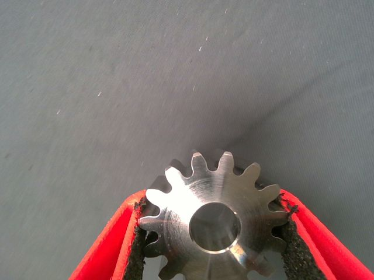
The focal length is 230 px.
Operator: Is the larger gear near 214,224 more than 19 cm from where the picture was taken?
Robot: no
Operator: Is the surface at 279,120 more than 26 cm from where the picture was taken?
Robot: no
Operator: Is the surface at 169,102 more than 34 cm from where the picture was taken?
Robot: no
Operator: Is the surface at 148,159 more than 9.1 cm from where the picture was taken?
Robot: yes
